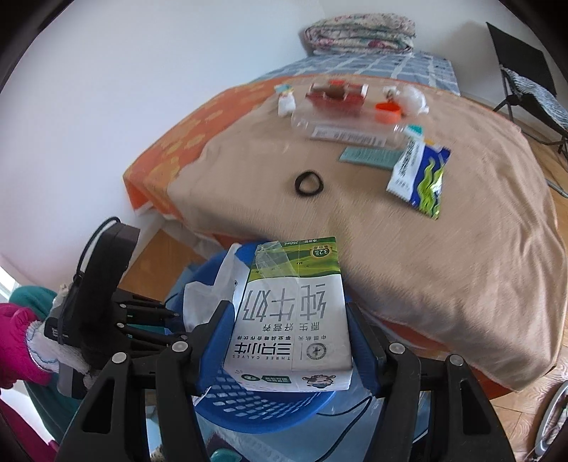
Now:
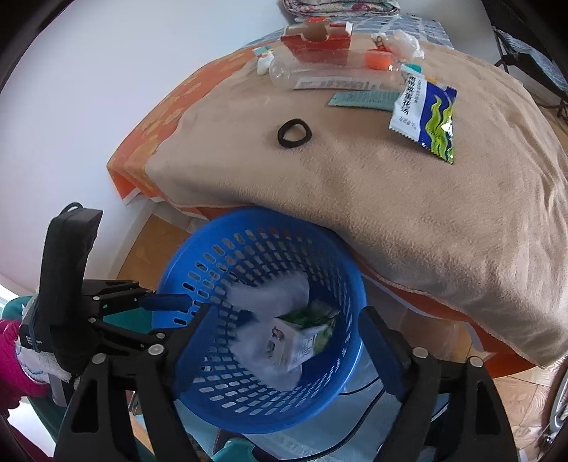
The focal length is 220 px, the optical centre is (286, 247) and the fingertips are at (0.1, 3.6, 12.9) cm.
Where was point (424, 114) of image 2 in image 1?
[418, 176]
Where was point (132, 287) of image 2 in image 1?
[158, 307]
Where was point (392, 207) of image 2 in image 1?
[382, 255]
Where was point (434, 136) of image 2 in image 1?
[423, 195]
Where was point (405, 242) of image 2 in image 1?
[389, 283]
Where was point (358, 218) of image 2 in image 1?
[354, 262]
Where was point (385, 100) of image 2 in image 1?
[387, 159]
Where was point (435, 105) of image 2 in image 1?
[428, 167]
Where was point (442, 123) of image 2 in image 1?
[432, 183]
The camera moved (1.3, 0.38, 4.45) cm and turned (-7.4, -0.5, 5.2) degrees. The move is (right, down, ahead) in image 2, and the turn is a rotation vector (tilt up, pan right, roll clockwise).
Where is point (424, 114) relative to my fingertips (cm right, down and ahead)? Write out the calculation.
Same point in image 1: (418, 176)
Lens distortion: too large to triangulate
Depth: about 13.7 cm
Right of the camera: about 12.1 cm
Down from the camera: about -11.6 cm
Offset = (right, down, depth) - fingertips = (12.1, -11.6, 13.7) - (0.1, 3.6, 12.9) = (12.0, -15.2, 0.8) cm
Would the fingertips close on that exact spot? no
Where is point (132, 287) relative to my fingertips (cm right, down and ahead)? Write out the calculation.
Same point in image 1: (158, 307)
Lens distortion: too large to triangulate
Depth: about 19.1 cm
Right of the camera: about -16.5 cm
Down from the camera: about 4.4 cm
Offset = (right, down, depth) - fingertips = (-16.5, 4.4, 19.1) - (0.1, 3.6, 12.9) = (-16.6, 0.8, 6.2) cm
Would the fingertips close on that exact spot? no
